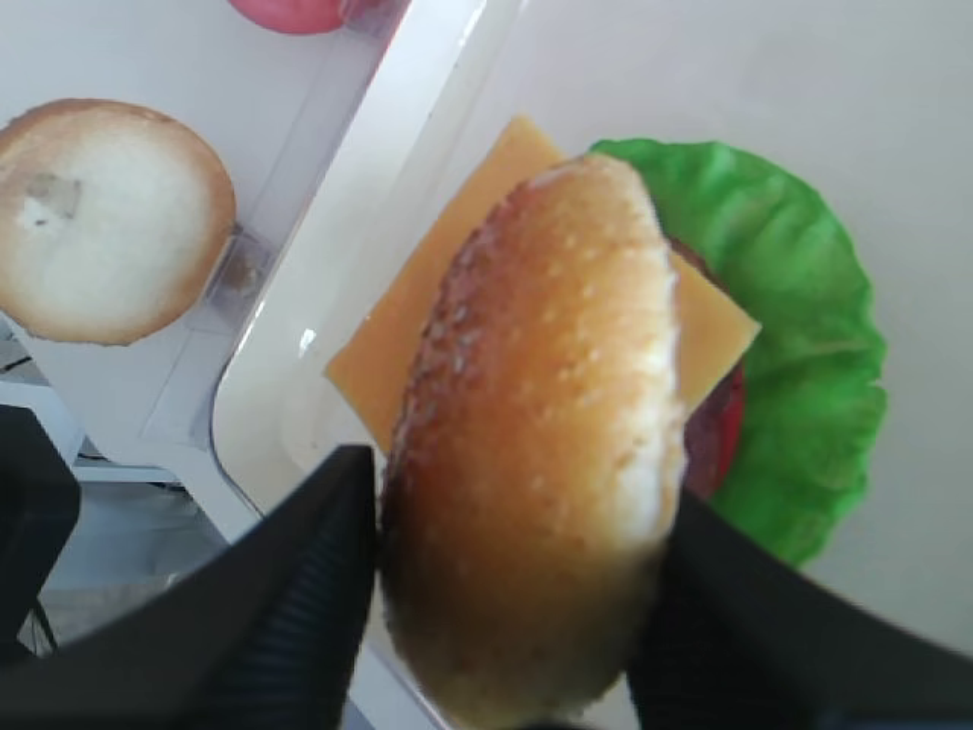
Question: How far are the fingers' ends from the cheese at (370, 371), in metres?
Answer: 0.087 m

